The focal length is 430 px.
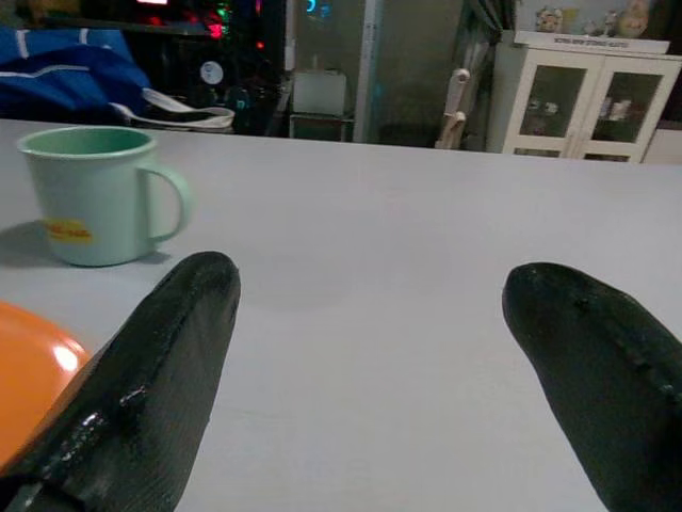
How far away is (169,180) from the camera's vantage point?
0.878 feet

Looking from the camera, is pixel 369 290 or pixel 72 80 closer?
pixel 369 290

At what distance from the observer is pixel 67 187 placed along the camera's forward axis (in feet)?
0.843

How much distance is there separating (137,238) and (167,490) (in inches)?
10.02

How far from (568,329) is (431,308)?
0.196 m

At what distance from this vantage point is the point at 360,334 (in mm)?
247

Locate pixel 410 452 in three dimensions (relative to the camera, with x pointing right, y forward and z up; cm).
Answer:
(2.9, 18.1, -8.5)

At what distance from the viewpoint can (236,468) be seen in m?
0.169

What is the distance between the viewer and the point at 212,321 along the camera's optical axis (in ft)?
0.273

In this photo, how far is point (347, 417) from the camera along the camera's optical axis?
0.195 metres

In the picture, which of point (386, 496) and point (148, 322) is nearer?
point (148, 322)

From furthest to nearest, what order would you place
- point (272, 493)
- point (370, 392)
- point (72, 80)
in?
point (72, 80) → point (370, 392) → point (272, 493)

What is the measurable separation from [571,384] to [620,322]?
17mm

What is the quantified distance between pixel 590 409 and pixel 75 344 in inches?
8.94

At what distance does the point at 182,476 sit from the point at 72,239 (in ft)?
0.837

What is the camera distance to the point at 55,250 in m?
0.286

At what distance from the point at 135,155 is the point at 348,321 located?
16.8 centimetres

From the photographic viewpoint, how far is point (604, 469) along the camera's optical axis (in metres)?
0.072

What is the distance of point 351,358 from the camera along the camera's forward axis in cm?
22.9

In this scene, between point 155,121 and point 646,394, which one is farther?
point 155,121

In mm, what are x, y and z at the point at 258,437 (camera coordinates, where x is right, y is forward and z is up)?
(-35, 182, -79)

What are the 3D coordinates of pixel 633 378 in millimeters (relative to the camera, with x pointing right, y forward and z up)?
(44, 64, -19)

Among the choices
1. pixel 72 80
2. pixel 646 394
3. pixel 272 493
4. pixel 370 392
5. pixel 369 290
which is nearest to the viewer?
pixel 646 394
